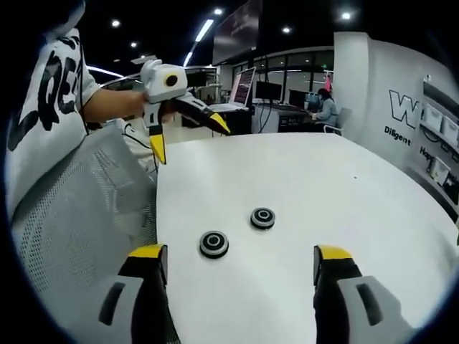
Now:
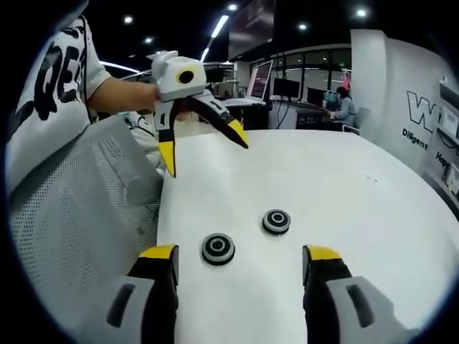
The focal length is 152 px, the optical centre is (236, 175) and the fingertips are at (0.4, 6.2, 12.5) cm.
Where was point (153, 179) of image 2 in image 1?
[146, 184]
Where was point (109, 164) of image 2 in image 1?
[105, 172]
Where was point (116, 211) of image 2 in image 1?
[113, 217]
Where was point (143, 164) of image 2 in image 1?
[136, 170]
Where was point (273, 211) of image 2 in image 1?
[259, 209]
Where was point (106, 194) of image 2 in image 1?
[103, 201]
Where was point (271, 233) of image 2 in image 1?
[258, 228]
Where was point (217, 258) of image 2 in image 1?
[214, 252]
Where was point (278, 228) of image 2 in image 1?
[264, 223]
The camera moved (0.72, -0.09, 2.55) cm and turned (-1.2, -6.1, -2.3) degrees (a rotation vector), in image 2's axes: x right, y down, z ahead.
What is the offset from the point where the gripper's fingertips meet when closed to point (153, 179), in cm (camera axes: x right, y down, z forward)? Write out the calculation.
Match in image 1: (146, 184)
Lens distortion: too large to triangulate
Estimated depth ~ 29.9 cm
Right of the camera ~ -18.2 cm
Down from the camera ~ 0.8 cm
Offset = (right, down, depth) - fingertips = (-18.2, 0.8, 29.9) - (0.4, 6.2, 12.5) = (-18.6, -5.4, 17.4) cm
Between the fingers? no
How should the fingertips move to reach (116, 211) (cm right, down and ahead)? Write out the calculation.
Match in image 1: (113, 217)
Lens distortion: too large to triangulate
Estimated depth ~ 17.1 cm
Right of the camera ~ -18.0 cm
Down from the camera ~ 5.3 cm
Offset = (right, down, depth) - fingertips = (-18.0, 5.3, 17.1) - (0.4, 6.2, 12.5) = (-18.4, -0.9, 4.6) cm
Between the fingers? no
